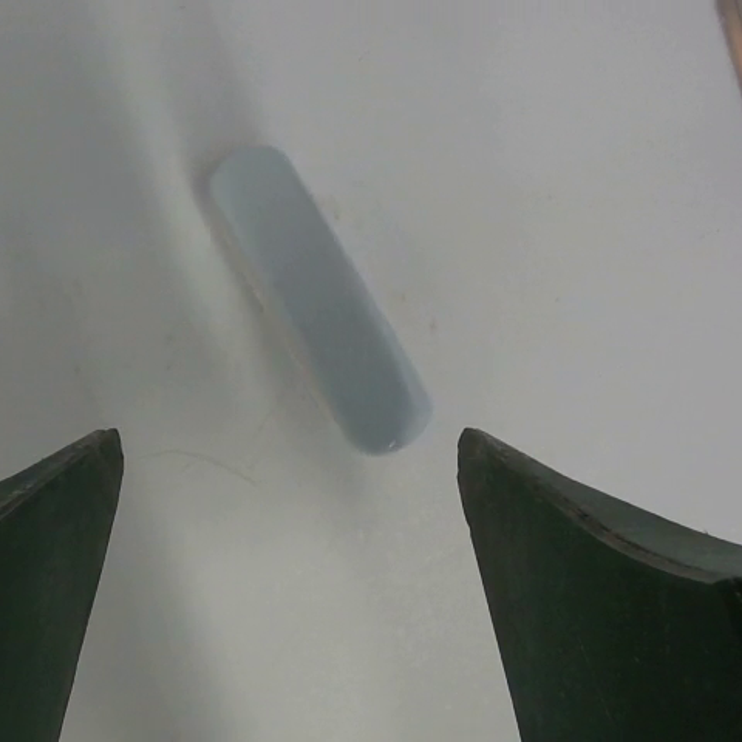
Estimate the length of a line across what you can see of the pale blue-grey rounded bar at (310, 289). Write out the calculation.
Real span ≈ 11.6 cm
Edges: (229, 155), (405, 444)
Span in the image = √((405 - 229)² + (444 - 155)²) = 338 px
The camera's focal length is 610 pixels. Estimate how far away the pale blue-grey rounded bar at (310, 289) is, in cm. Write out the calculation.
Distance = focal length · real span / span in the image = 610 · 11.6 / 338 = 20.9 cm
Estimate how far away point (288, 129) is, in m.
0.221
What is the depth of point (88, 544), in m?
0.126
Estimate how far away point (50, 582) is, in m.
0.106
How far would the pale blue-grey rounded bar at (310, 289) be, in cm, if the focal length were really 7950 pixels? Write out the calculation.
Distance = focal length · real span / span in the image = 7950 · 11.6 / 338 = 272.8 cm
